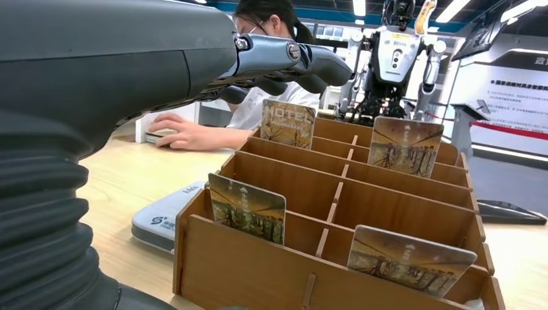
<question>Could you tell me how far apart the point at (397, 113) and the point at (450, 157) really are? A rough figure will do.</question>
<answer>186 cm</answer>
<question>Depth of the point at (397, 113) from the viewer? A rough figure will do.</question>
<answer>195 cm</answer>
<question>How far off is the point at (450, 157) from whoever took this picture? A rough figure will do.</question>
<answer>25 cm</answer>
